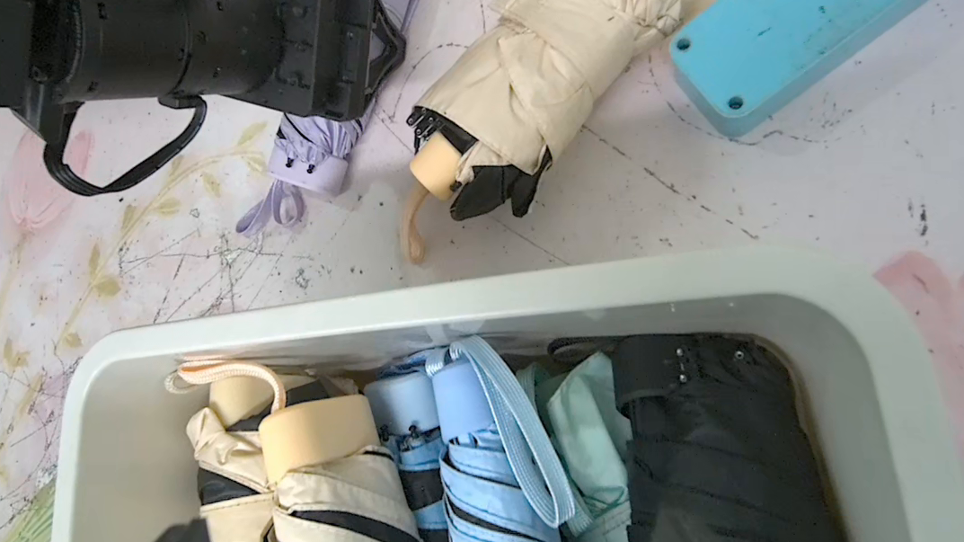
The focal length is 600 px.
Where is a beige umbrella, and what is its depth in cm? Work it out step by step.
Location: (590, 9)
Edge pixels: (474, 43), (579, 129)
Size in pixels = √((579 − 474)² + (129 − 43)²) = 136 px
Actual size ≈ 6.6 cm
Distance from the camera = focal length × actual size / size in pixels = 600 × 6.6 / 136 = 29.1 cm
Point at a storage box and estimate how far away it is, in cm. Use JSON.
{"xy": [794, 297], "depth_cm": 15.0}
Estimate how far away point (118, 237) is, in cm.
47.6
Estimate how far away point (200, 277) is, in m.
0.43
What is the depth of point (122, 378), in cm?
25.4
